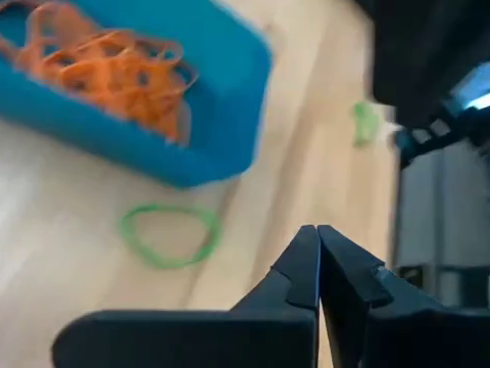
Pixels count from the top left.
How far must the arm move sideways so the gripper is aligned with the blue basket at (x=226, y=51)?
Estimate: 5.9cm left.
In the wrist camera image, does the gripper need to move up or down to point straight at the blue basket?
Go up to aim at the blue basket.
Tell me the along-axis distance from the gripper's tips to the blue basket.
Roughly 19.7cm.
